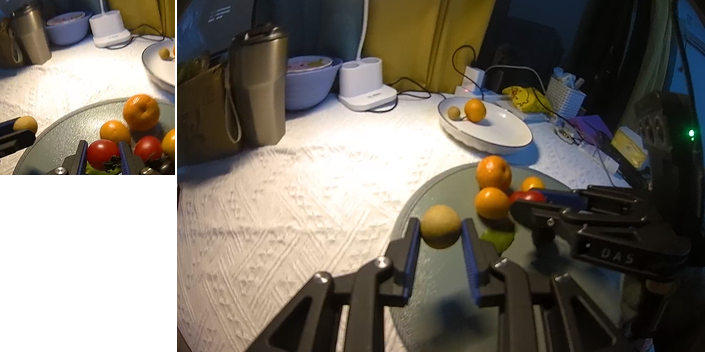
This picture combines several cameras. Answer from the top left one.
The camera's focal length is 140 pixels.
- Width of the oranges @ x=140, y=111 please. I need it in cm. No need to be exact.
- 4 cm.
- Tell me which of the oranges @ x=140, y=111 and the red tomato @ x=102, y=154 is more distant from the lens.
- The oranges.
